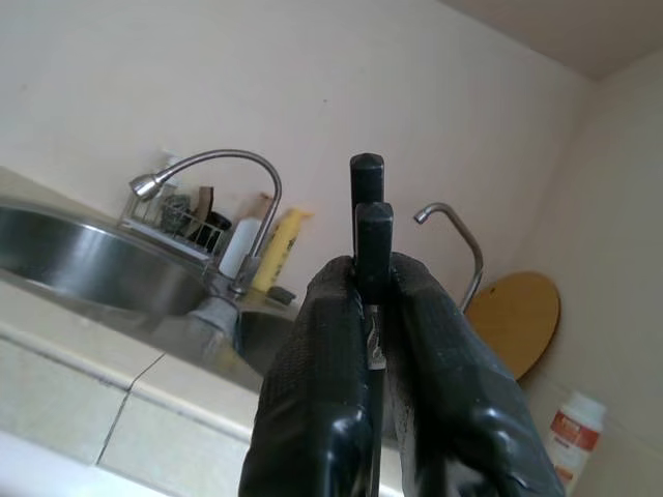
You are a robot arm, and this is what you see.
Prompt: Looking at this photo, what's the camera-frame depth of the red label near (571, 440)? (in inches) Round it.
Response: 19 inches

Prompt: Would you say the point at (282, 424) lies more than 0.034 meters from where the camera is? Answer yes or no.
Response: Yes

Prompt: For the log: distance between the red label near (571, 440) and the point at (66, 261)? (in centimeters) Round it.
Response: 84 centimeters

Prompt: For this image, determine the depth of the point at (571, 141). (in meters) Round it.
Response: 0.93 meters

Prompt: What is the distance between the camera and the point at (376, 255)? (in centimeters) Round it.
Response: 8 centimeters

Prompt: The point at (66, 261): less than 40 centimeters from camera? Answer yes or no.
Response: No

